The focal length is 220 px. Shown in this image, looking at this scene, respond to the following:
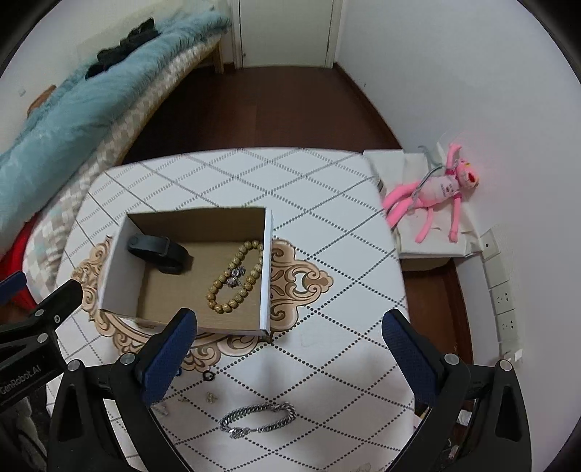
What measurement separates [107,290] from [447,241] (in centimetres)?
80.0

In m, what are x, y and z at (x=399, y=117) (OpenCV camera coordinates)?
(0.566, -0.657, 0.896)

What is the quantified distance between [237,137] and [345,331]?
110.1 centimetres

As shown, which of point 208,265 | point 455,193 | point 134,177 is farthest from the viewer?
point 455,193

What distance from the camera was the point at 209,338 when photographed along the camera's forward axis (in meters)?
0.226

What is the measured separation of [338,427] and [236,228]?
0.258 meters

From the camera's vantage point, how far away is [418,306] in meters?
0.682

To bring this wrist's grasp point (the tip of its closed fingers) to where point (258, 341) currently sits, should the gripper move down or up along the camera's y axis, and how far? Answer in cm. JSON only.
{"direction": "down", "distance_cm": 6.7}

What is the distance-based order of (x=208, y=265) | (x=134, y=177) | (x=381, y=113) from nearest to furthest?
1. (x=208, y=265)
2. (x=134, y=177)
3. (x=381, y=113)

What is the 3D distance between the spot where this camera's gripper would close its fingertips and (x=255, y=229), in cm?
14.2

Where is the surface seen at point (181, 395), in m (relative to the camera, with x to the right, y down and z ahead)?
(-0.122, 0.169, 0.192)

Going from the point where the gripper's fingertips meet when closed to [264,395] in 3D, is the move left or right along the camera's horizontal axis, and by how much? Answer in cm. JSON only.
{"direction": "left", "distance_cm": 2.7}

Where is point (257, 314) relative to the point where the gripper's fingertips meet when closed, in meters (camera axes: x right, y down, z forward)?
(-0.035, 0.038, 0.111)

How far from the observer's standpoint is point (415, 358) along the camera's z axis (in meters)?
0.070

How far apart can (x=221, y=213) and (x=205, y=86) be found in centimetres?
179.5

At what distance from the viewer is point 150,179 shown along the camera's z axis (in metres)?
0.328

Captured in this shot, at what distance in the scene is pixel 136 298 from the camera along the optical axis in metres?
0.230

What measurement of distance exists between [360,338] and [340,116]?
1.335 metres

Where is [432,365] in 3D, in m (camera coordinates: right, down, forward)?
(0.051, 0.042, 0.059)

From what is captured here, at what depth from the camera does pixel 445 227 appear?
1.975 feet

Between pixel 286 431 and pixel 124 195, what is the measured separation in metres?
0.430

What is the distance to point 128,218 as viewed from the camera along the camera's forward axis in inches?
8.52

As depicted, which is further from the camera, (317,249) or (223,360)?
(317,249)

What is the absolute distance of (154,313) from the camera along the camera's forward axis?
0.759 ft

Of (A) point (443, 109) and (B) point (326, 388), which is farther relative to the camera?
(A) point (443, 109)

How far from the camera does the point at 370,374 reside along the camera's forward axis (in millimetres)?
212
